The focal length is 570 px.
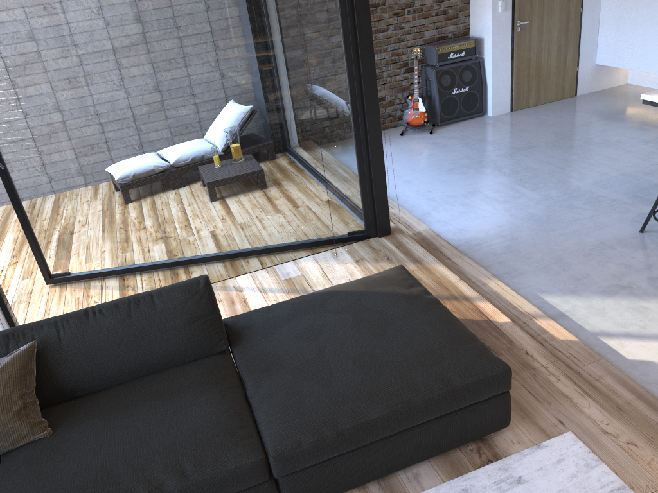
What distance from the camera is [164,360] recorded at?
2466mm

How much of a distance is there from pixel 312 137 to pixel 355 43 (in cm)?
66

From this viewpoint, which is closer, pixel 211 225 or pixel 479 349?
pixel 479 349

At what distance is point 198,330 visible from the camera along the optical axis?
2494 mm

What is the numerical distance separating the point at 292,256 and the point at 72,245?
1584 millimetres

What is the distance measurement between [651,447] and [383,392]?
1.08 meters

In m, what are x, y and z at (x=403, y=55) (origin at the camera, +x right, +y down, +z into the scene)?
(0.90, -2.42, 6.90)

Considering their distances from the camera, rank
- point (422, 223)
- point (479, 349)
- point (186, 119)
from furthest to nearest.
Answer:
point (422, 223)
point (186, 119)
point (479, 349)

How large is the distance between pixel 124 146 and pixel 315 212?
1.36m

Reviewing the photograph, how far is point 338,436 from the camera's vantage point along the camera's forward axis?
2.07 m

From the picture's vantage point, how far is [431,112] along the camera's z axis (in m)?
7.07

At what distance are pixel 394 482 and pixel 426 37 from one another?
233 inches

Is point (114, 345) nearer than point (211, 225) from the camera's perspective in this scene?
Yes

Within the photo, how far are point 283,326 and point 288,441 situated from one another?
27.3 inches

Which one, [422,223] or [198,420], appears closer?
[198,420]

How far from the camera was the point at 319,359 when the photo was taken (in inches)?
94.4

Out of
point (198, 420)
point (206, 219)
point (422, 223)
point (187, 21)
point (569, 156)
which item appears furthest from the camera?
point (569, 156)

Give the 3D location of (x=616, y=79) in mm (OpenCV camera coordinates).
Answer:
(3807, -2332, 7544)

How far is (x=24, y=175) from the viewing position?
3.86m

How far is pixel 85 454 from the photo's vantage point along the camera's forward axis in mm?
2087

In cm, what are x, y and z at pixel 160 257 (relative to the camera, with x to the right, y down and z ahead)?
(-124, 2, 419)

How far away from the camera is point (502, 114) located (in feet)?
23.4

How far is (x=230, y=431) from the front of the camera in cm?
211
